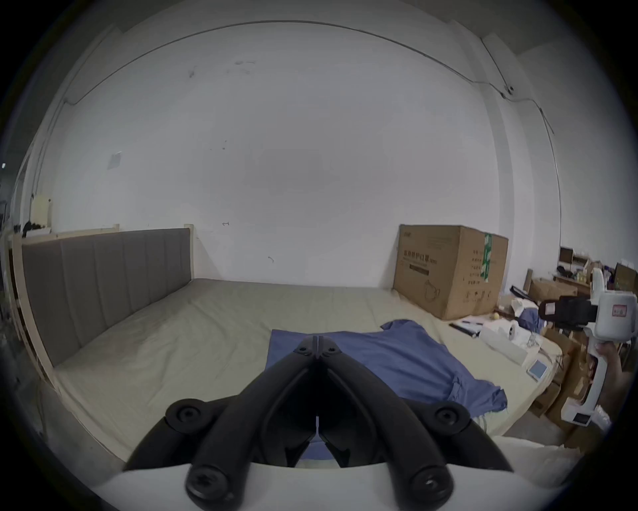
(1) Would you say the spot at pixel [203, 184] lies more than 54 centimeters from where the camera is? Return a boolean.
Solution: True
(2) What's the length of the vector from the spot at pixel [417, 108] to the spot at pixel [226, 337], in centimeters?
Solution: 210.1 centimeters
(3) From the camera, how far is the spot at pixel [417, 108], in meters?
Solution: 1.203 meters
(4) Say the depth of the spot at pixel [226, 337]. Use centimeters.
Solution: 56.3 centimeters
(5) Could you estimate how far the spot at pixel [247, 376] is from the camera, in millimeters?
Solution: 402 millimeters
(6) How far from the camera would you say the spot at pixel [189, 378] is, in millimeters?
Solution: 337 millimeters
